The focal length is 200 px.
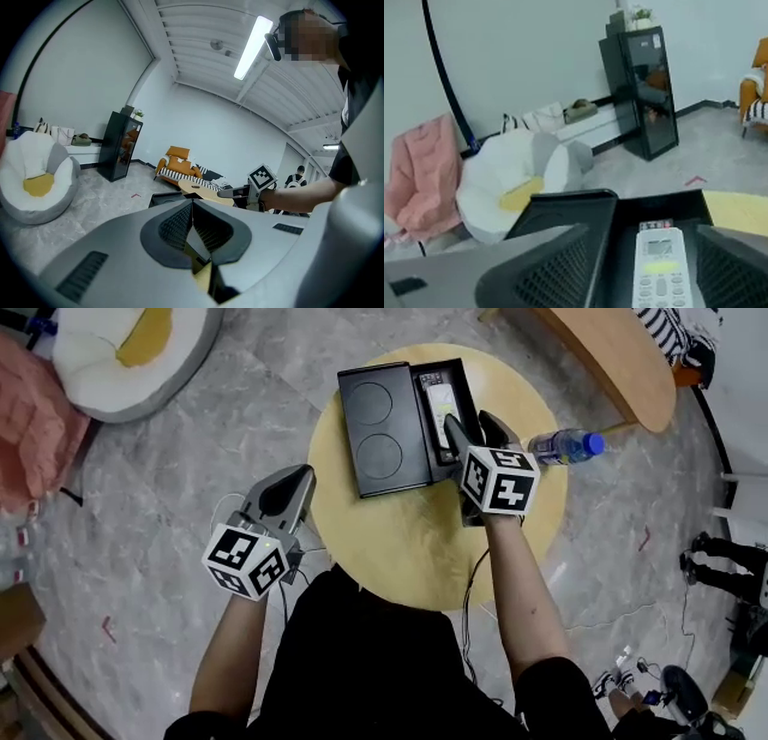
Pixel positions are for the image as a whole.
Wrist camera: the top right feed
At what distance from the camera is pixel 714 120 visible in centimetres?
176.4

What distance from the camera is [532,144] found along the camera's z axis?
165.6 centimetres

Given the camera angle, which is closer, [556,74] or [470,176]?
[470,176]

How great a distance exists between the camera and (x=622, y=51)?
4.091 feet

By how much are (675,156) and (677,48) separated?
1244 millimetres

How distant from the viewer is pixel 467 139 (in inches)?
73.03

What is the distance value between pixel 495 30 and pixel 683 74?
197.5 centimetres

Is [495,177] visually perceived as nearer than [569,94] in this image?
Yes

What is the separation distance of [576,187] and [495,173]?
2.094 feet

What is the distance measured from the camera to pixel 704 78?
1980 mm

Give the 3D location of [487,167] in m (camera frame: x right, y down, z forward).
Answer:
(-0.674, 0.107, 1.564)

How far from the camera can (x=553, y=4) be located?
1.585 meters

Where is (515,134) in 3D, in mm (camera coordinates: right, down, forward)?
(-498, -154, 1679)

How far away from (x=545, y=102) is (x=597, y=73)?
1.915 feet

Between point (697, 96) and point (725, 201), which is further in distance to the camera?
point (697, 96)

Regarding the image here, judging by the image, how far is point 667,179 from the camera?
135.5 cm

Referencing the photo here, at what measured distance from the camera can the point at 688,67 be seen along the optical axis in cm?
188.7
